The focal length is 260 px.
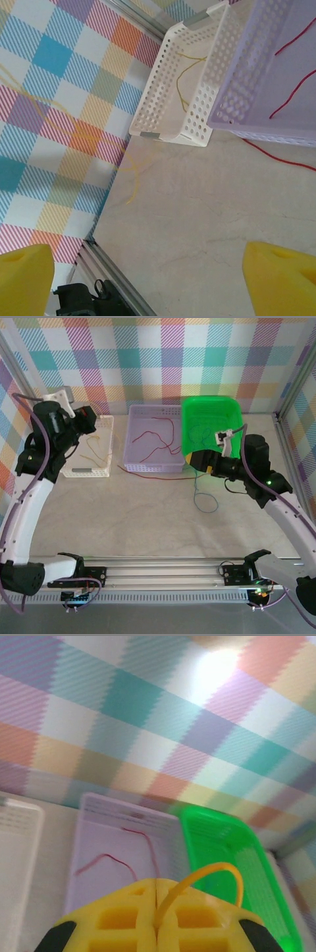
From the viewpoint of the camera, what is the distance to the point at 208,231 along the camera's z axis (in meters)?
0.459

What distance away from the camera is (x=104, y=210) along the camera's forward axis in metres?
0.780

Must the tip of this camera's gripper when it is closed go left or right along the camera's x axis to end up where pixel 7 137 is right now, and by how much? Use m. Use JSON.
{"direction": "left", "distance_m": 0.396}

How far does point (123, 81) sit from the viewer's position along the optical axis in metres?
0.830

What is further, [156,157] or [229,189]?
[156,157]

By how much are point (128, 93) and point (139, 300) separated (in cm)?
59.9

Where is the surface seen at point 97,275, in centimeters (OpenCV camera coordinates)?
(-16.4, 31.7, 68.5)

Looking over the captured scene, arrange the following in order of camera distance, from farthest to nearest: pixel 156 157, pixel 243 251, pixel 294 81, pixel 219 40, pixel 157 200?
pixel 156 157 > pixel 157 200 > pixel 219 40 > pixel 294 81 > pixel 243 251

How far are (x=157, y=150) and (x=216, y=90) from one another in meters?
0.222

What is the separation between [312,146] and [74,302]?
0.479 m

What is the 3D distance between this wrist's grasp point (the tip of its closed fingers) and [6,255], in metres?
0.047

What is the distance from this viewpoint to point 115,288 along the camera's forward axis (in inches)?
23.43

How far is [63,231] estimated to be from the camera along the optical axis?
30.74 inches

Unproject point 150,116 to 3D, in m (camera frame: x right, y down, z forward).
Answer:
(-0.019, -0.107, 0.673)

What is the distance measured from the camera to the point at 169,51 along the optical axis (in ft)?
2.224

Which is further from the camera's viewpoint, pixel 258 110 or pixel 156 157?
pixel 156 157

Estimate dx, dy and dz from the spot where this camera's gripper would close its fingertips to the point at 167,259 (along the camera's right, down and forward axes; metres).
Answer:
(0.022, 0.165, 0.418)

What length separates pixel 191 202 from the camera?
1.683ft

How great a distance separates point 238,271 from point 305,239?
0.107 meters

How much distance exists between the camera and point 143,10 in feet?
2.636

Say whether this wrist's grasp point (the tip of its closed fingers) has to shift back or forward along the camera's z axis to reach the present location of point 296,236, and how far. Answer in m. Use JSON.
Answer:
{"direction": "forward", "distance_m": 0.255}

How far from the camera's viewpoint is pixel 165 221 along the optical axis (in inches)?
21.70

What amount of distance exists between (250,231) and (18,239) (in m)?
0.631

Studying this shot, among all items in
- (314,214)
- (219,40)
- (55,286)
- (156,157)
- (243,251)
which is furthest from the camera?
(55,286)

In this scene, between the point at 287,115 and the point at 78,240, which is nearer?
the point at 287,115

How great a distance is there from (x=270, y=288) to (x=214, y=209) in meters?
0.396

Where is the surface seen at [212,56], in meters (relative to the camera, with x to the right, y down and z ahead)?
(0.103, -0.194, 0.498)
